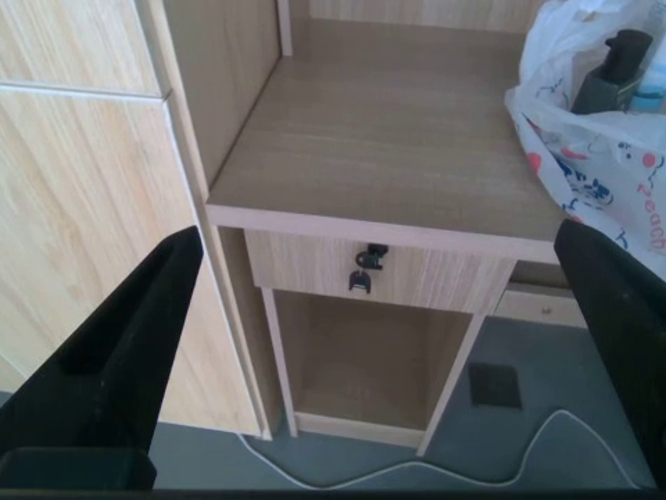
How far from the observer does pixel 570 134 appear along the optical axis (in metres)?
0.447

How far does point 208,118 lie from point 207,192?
0.073m

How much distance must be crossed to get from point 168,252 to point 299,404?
85.6 centimetres

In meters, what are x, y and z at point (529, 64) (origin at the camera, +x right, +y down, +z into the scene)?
(0.209, -0.197, 0.489)

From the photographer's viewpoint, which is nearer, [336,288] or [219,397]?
[336,288]

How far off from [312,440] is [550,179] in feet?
2.449

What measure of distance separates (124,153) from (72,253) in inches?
7.65

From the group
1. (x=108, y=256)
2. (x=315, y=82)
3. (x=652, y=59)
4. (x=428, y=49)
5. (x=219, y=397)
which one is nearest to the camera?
(x=652, y=59)

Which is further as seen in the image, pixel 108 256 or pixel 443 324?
pixel 443 324

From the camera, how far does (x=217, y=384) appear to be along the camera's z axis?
76.0cm

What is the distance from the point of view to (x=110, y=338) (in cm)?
9.1

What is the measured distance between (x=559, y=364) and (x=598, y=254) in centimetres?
112.6

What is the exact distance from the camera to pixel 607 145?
1.331 ft

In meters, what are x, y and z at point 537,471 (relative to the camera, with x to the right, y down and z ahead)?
(0.428, 0.464, 0.949)

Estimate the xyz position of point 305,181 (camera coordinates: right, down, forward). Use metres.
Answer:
(-0.029, -0.073, 0.489)

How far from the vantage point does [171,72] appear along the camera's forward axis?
1.244 feet

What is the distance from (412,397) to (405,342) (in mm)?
123

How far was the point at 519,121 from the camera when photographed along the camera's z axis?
505mm

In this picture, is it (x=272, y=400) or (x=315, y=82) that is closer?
(x=315, y=82)

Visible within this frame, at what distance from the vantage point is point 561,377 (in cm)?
107.2

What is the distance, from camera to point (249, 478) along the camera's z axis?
924mm

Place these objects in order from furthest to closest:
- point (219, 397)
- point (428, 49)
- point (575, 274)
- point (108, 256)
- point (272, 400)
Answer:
point (272, 400)
point (219, 397)
point (428, 49)
point (108, 256)
point (575, 274)

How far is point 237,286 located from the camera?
23.37 inches
